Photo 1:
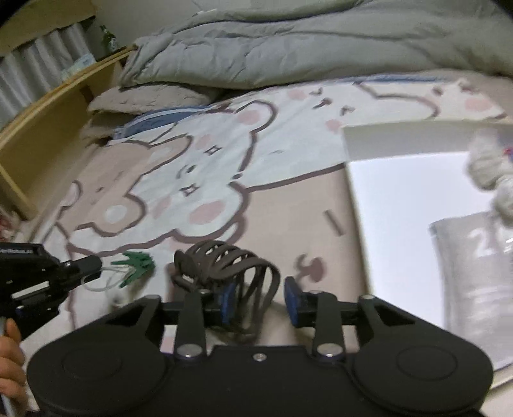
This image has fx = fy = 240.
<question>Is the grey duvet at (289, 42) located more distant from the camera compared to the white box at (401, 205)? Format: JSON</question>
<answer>{"estimate": true}</answer>
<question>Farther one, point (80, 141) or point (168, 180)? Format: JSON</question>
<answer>{"estimate": "point (80, 141)"}</answer>
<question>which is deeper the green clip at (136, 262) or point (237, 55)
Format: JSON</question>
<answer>{"estimate": "point (237, 55)"}</answer>
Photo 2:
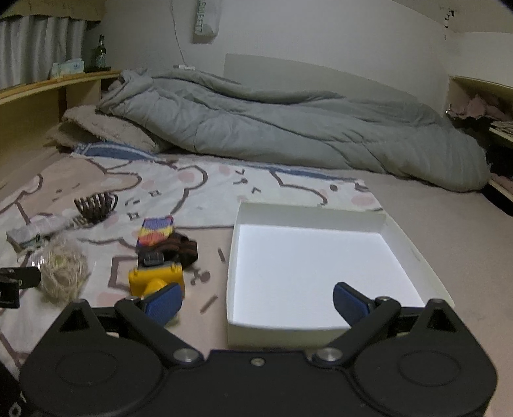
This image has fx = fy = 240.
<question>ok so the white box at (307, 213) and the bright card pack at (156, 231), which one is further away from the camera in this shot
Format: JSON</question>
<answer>{"estimate": "white box"}</answer>
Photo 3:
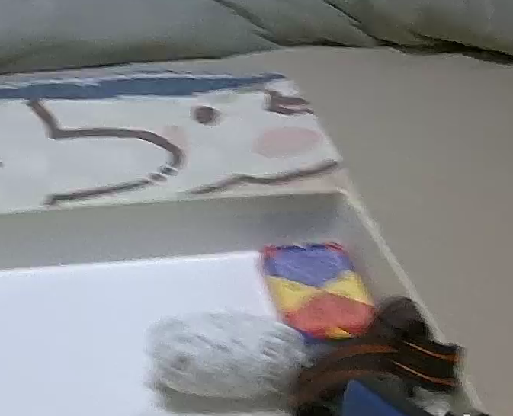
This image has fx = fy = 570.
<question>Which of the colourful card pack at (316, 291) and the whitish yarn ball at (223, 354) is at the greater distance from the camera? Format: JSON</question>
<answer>{"estimate": "colourful card pack"}</answer>
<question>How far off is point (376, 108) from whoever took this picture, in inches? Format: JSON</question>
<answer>{"estimate_in": 26.3}</answer>
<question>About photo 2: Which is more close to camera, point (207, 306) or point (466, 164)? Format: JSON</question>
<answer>{"estimate": "point (207, 306)"}</answer>
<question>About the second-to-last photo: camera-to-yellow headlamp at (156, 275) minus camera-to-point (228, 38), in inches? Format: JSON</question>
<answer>{"estimate_in": -32.7}</answer>
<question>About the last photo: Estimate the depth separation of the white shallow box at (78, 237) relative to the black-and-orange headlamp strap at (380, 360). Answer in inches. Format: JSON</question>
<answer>{"estimate_in": 4.4}</answer>
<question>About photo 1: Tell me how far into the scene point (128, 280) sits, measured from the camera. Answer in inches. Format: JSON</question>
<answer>{"estimate_in": 9.4}</answer>
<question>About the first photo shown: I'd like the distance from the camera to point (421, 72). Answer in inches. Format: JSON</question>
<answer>{"estimate_in": 17.6}</answer>
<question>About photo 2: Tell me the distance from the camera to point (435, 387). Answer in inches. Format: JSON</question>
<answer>{"estimate_in": 1.3}</answer>
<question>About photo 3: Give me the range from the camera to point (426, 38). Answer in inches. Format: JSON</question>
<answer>{"estimate_in": 33.2}</answer>
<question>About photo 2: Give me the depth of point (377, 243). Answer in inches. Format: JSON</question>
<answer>{"estimate_in": 18.0}</answer>
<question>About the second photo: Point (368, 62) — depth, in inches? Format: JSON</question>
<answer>{"estimate_in": 44.0}</answer>
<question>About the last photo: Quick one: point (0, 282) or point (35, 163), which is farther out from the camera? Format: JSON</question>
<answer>{"estimate": "point (35, 163)"}</answer>
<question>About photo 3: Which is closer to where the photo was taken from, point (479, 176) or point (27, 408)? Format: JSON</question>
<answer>{"estimate": "point (27, 408)"}</answer>
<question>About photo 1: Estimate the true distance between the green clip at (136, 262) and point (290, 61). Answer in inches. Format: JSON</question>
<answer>{"estimate_in": 23.8}</answer>
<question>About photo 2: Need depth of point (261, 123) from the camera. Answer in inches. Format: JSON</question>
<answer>{"estimate_in": 34.1}</answer>
